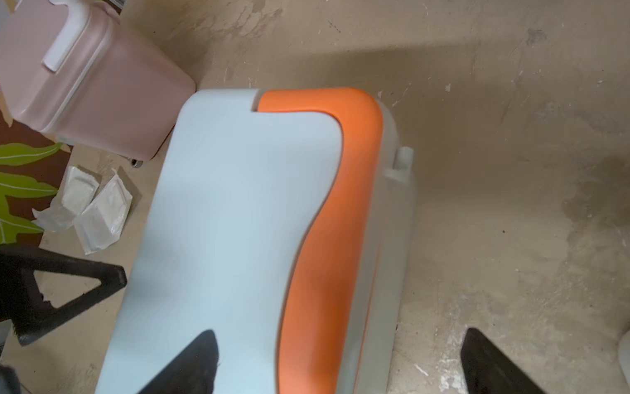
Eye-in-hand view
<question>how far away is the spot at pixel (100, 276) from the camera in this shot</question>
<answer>21.4 cm</answer>
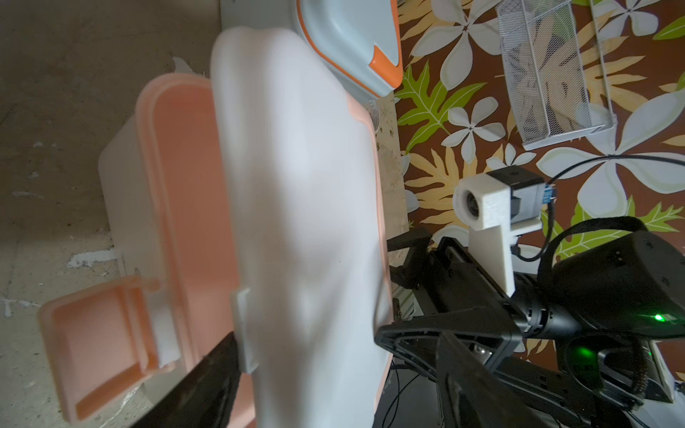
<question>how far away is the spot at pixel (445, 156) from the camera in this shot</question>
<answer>67.2 cm</answer>
